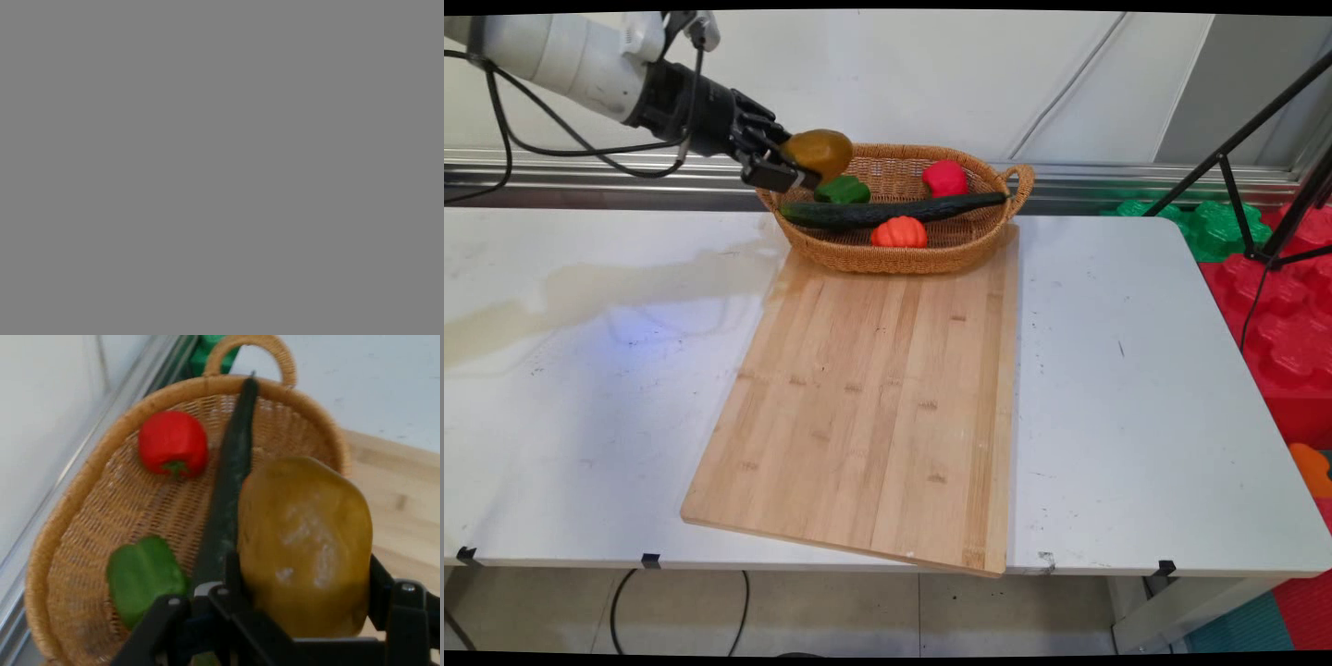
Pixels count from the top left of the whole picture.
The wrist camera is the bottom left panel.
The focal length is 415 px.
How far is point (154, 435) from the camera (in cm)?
45.0
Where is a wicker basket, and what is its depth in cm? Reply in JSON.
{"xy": [75, 520], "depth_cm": 42.3}
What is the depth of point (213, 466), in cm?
48.9
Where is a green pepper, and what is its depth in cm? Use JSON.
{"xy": [144, 578], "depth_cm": 35.9}
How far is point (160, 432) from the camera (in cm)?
44.8
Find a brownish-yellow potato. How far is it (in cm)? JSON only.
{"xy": [304, 545], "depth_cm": 14.5}
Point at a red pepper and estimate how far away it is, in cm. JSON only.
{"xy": [174, 444], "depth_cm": 44.1}
